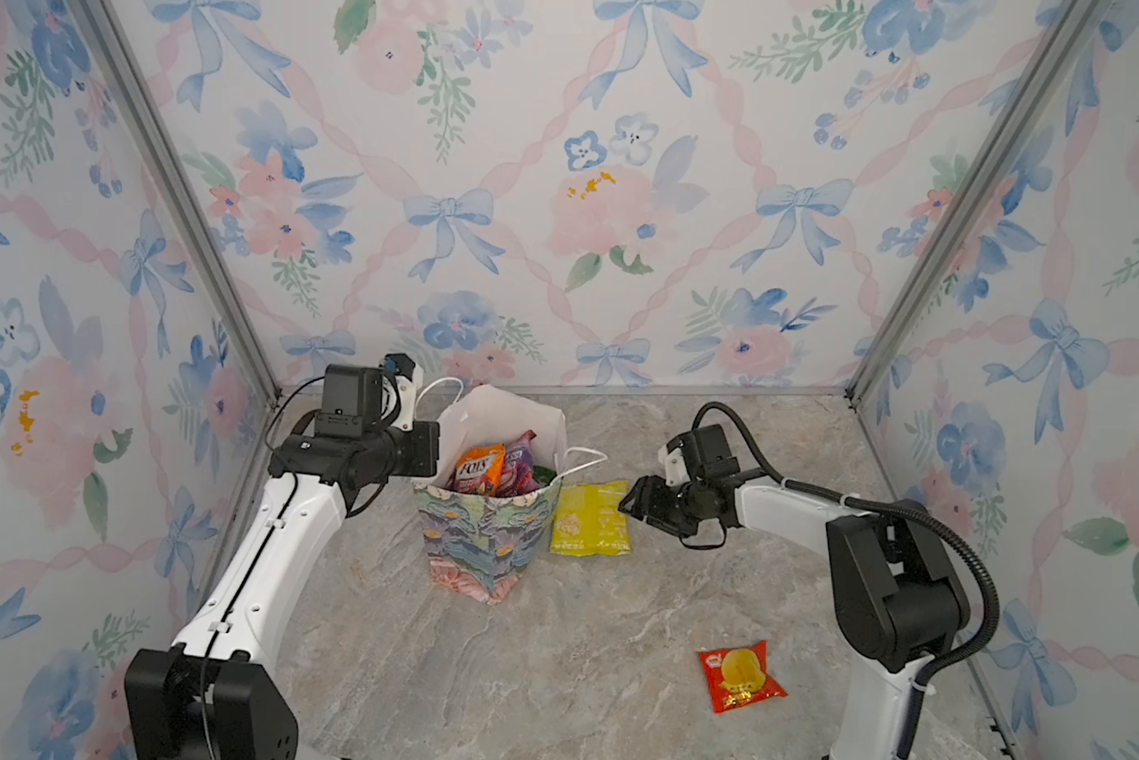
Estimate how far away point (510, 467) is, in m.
0.898
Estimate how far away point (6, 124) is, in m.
0.631
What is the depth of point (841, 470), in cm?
111.1
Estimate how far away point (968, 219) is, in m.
0.944
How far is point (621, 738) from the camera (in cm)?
82.2
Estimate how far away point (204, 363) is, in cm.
104.7
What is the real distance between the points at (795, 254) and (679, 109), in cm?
32.8
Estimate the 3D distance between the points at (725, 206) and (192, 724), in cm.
97.3
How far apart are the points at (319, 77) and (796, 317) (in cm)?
88.2
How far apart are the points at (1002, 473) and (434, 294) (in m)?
0.937
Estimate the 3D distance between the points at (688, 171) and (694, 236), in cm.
11.5
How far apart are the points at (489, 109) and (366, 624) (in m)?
0.770
